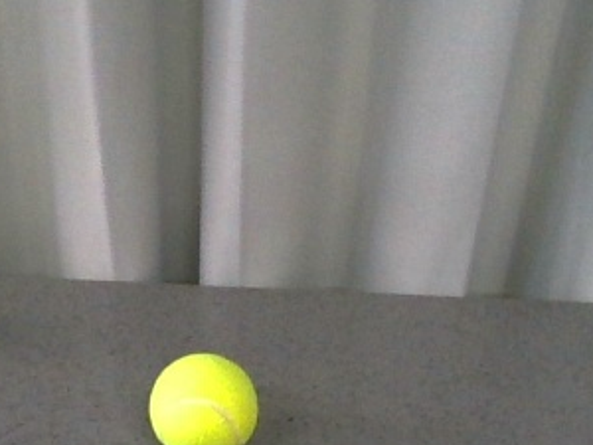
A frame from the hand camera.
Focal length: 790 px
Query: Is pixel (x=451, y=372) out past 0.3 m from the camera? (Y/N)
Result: Y
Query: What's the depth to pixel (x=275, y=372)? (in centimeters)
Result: 58 cm or so.
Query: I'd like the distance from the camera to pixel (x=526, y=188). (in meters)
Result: Around 0.70 m.
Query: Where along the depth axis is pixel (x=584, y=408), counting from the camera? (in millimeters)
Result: Roughly 573 mm from the viewpoint.
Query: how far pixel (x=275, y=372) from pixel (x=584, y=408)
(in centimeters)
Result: Somewhere around 22 cm.
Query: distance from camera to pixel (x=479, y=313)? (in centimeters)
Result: Somewhere near 68 cm.
